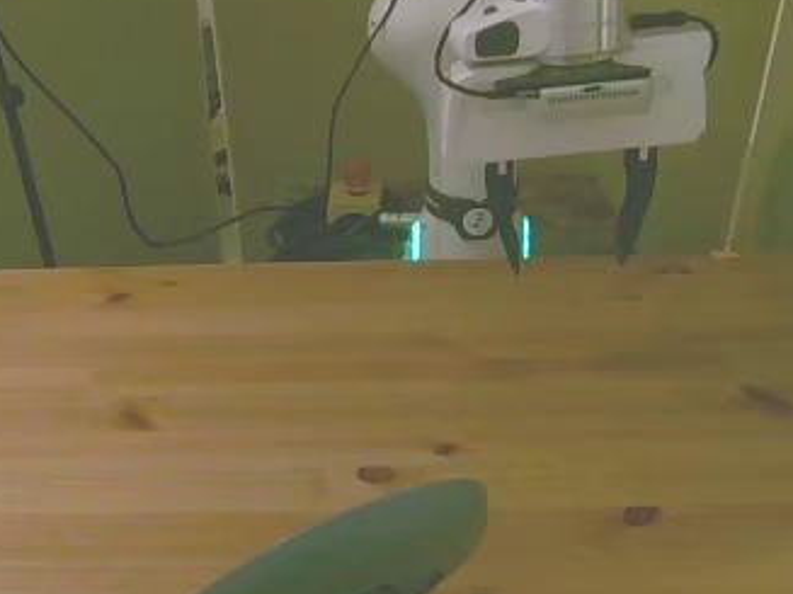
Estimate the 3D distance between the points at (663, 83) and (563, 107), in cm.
7.3
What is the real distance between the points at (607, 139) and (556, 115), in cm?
4.4
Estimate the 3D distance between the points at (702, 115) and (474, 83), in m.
0.17
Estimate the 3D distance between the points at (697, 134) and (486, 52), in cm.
17.6
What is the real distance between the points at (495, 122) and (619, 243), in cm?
15.3
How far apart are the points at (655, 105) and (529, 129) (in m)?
0.09
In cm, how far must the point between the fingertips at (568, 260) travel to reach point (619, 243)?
4.2
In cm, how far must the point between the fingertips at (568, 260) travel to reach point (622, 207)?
6.0
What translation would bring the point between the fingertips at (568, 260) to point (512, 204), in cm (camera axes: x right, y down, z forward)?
-5.2, -4.1, -3.3
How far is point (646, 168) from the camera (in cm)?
71.8
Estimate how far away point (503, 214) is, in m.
0.74
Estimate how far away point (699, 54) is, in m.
0.67
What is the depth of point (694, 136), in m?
0.70
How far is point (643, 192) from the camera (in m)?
0.73
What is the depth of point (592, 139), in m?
0.70
